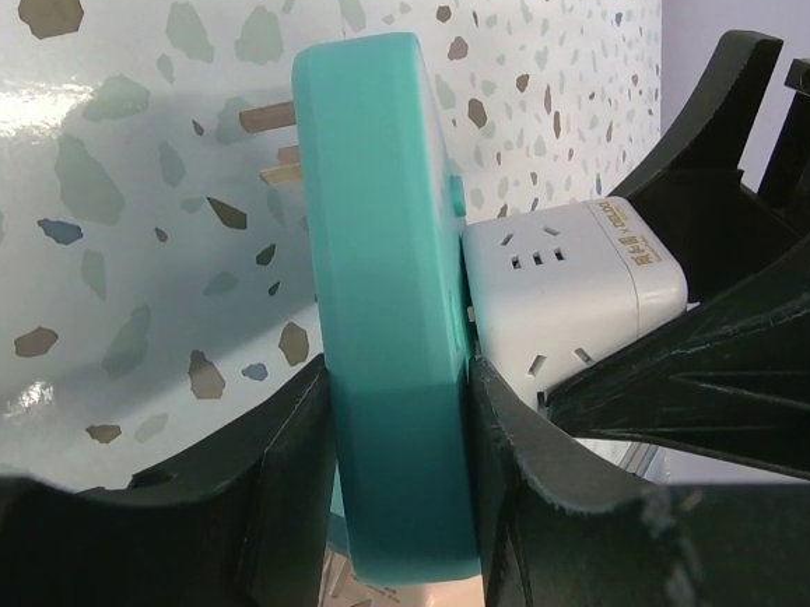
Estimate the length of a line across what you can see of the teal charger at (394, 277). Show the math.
True size: about 12.6 cm
Edges: (366, 38), (430, 581)
Size in pixels = sqrt((430 - 366)^2 + (581 - 38)^2) = 547 px
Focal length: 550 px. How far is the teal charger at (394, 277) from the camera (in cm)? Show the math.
Depth = focal length * true size / size in pixels = 550 * 12.6 / 547 = 12.7 cm
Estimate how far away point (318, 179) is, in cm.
12.3
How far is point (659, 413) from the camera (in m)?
0.15
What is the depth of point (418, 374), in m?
0.12
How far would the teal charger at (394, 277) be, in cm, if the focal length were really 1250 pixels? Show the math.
Depth = focal length * true size / size in pixels = 1250 * 12.6 / 547 = 28.8 cm
